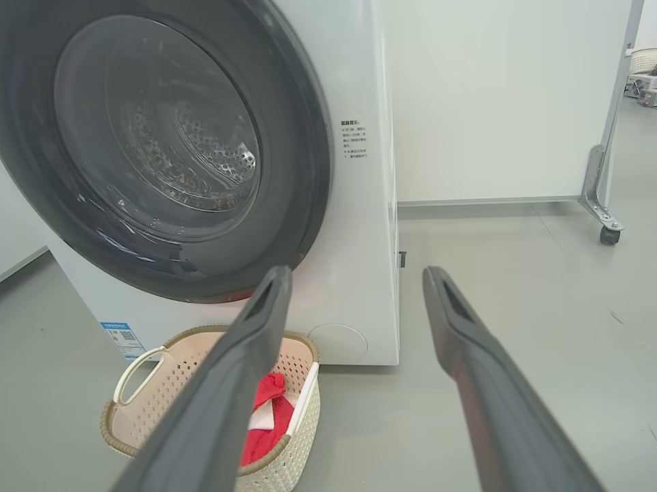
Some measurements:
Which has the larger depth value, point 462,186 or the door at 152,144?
point 462,186

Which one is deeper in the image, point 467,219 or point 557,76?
point 467,219

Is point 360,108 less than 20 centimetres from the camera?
nope

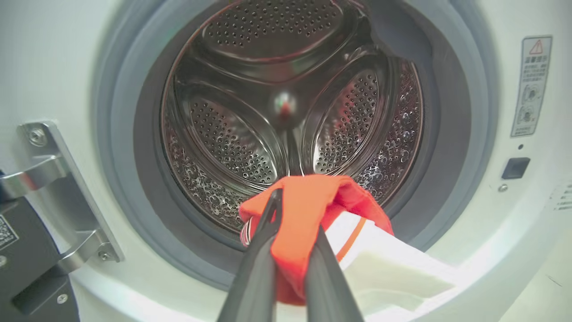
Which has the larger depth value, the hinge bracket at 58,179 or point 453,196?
point 453,196

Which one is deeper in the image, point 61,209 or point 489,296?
point 489,296

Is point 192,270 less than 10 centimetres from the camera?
nope

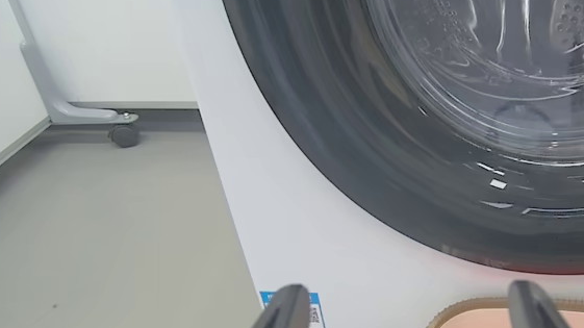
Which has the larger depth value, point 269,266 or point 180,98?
point 180,98

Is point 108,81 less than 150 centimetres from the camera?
yep

